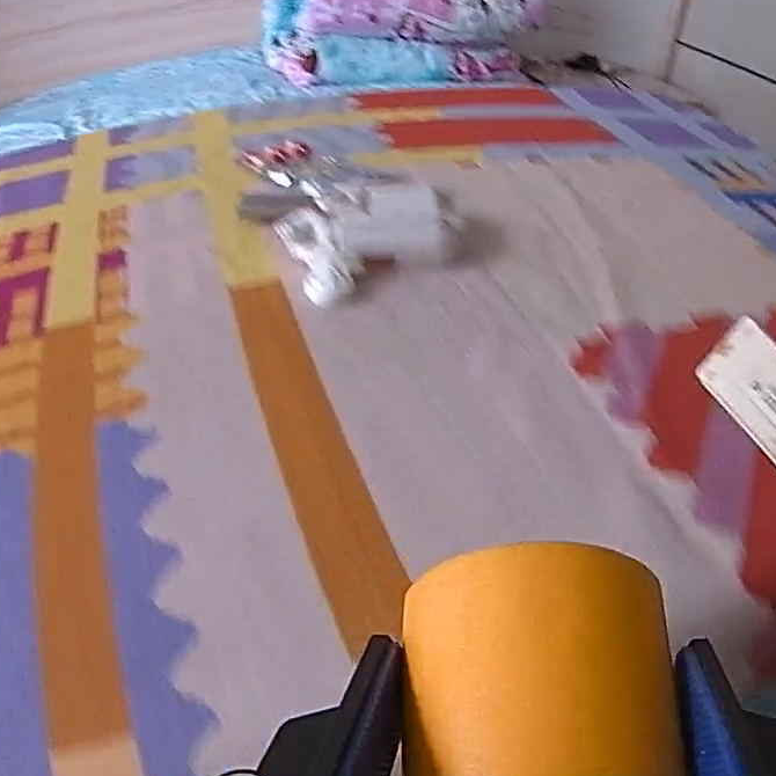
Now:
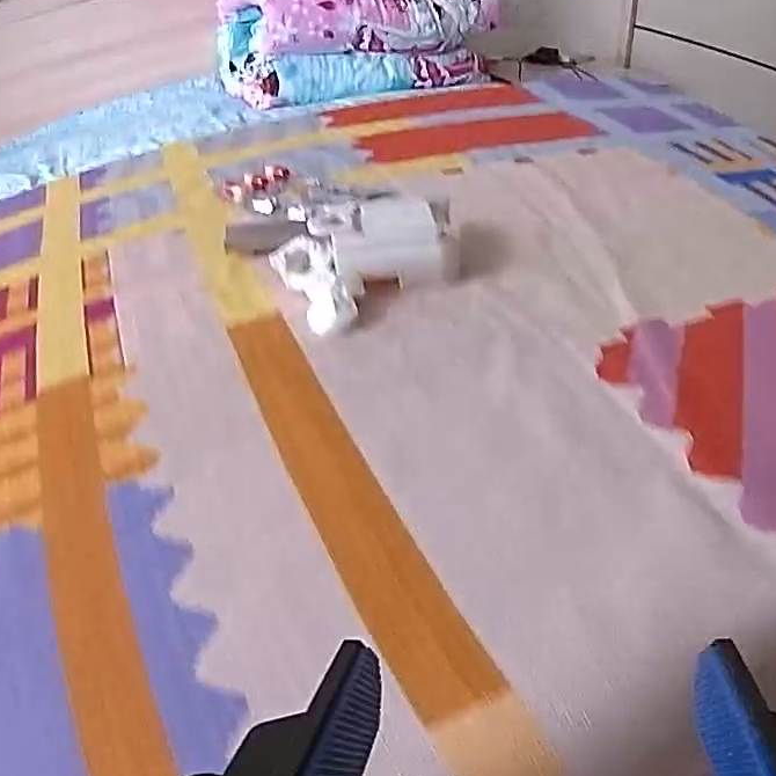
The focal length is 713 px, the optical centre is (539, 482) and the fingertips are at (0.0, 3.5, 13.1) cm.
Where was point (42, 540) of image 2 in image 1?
[31, 466]
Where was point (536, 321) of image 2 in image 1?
[522, 312]
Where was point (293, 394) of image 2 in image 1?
[282, 356]
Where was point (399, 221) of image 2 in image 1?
[403, 206]
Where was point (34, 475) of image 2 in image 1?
[31, 406]
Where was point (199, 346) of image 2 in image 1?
[201, 303]
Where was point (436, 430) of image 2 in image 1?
[411, 405]
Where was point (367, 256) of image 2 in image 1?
[369, 236]
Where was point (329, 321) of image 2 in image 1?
[324, 293]
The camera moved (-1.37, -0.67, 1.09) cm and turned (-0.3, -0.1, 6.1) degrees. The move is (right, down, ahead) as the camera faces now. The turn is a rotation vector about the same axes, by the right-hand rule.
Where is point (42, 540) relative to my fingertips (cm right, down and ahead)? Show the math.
Match in image 1: (31, 466)
Lens distortion: too large to triangulate
Depth ≈ 19.2 cm
Right of the camera ≈ -16.4 cm
Down from the camera ≈ 1.9 cm
Offset = (right, down, depth) - fingertips = (-16.4, 1.9, 19.2) - (0.0, 3.5, 13.1) = (-16.4, -1.6, 6.1) cm
Between the fingers? no
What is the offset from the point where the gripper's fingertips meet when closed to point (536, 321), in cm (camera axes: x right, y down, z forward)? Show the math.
Match in image 1: (522, 312)
Lens distortion: small
Without the rotation = (522, 312) rotated by (0.3, 0.1, -6.1) degrees = (505, 311)
Disparity in x = 505 - 536 = -31 px
Pixels from centre = 505 - 539 = -34 px
Depth = (focal length * move right - pixels from centre * move ahead) / disparity = (713 * (-1.37) - (-34) * 1.09) / (-31) = (-976.81 - (-37.06)) / (-31) = -939.75 / (-31) = 30.3 cm
Right of the camera ≈ -0.1 cm
Down from the camera ≈ -7.0 cm
Offset = (right, down, depth) - fingertips = (-0.1, -7.0, 30.3) - (0.0, 3.5, 13.1) = (-0.1, -10.5, 17.2) cm
Between the fingers? no
